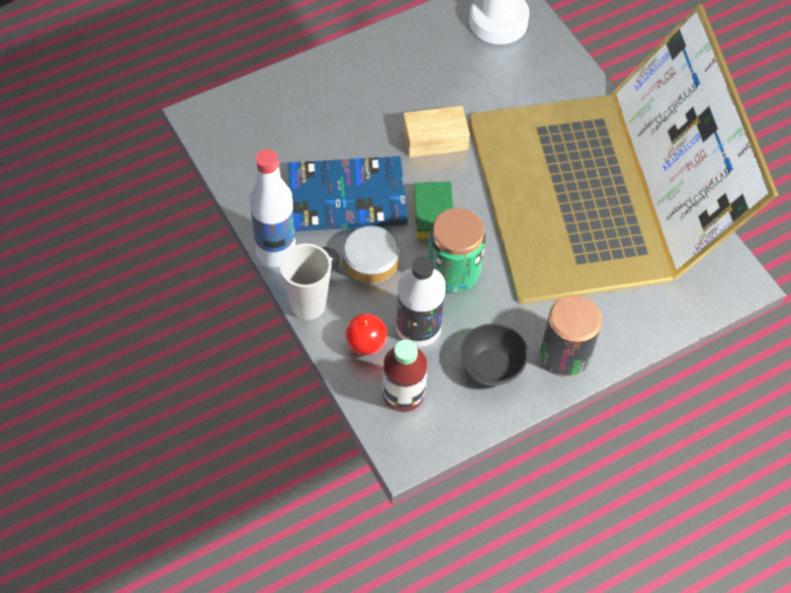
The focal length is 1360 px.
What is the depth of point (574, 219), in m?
2.08
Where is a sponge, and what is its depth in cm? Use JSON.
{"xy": [430, 205], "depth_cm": 207.4}
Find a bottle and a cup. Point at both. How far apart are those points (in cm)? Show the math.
Bottle: at (404, 377), depth ≈ 184.2 cm
Cup: at (307, 271), depth ≈ 197.9 cm
Offset in the image plane ≈ 20.3 cm
Depth offset = 197.9 − 184.2 = 13.7 cm
Distance = √(offset in the image plane² + depth offset²) = √(20.3² + 13.7²) = 24.5 cm
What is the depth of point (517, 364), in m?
1.95
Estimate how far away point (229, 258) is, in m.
3.16
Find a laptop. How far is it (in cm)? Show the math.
Position in the image: (624, 174)
Edge pixels: (496, 218), (746, 118)
Span in the image = √((746 − 496)² + (218 − 118)²) = 269 px
Real span ≈ 39.7 cm
Distance = focal length × real span / span in the image = 1360 × 39.7 / 269 = 200.7 cm
